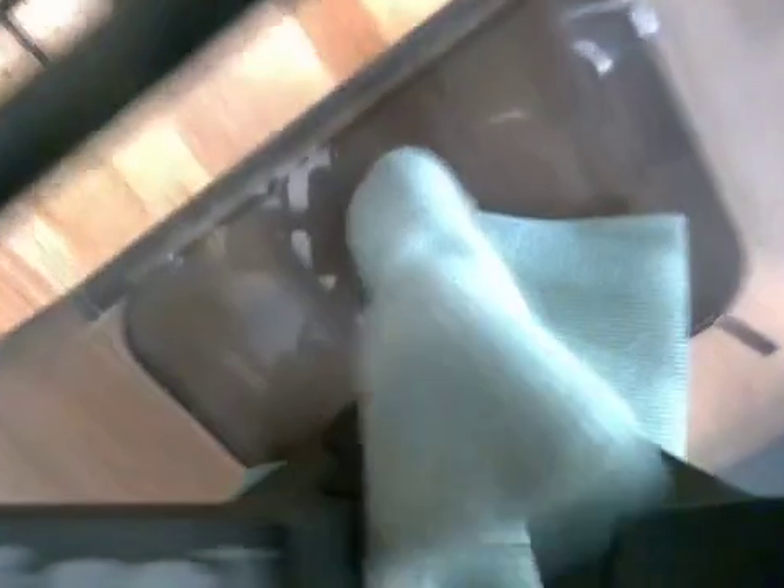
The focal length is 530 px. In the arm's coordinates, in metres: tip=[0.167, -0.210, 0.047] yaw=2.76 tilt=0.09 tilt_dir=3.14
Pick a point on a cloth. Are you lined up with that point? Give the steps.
Cloth: pixel (507, 350)
Spot straight below the gripper: (463, 387)
Offset right in the image ≈ 0.004 m
Offset up in the image ≈ 0.016 m
Image right, in the arm's axes = (cos(yaw), sin(yaw)) = (cos(2.76), sin(2.76)) = (-0.928, 0.372)
Image up, in the arm's axes = (-sin(yaw), cos(yaw)) = (-0.372, -0.928)
Move = offset right * image right + offset up * image up = 0.004 * (-0.928, 0.372) + 0.016 * (-0.372, -0.928) = (-0.010, -0.013) m
Target = tip + move = (0.167, -0.210) + (-0.010, -0.013) = (0.157, -0.223) m
Length of the move = sqrt((-0.010)^2 + (-0.013)^2) = 0.016 m
Lined up (within 0.02 m)? 0.016 < 0.02, so yes
